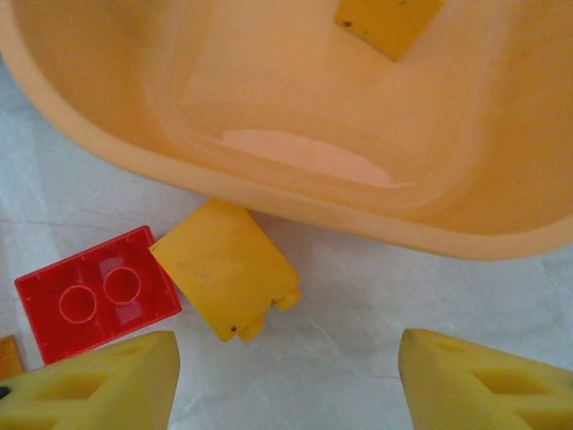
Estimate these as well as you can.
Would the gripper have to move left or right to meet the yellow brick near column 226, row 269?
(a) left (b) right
(a) left
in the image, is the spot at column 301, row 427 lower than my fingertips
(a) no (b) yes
(b) yes
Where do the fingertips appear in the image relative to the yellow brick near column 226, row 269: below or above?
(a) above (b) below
(b) below
